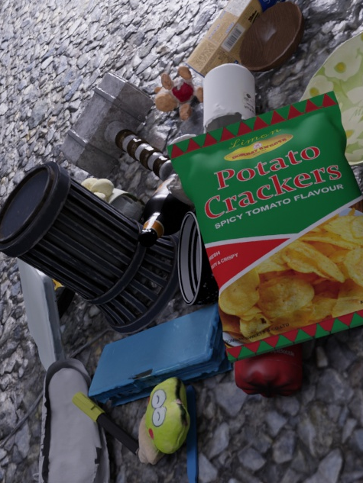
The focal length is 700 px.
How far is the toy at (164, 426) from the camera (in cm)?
86.5
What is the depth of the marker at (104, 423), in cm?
93.7
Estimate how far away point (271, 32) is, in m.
1.024
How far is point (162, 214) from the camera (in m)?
0.934
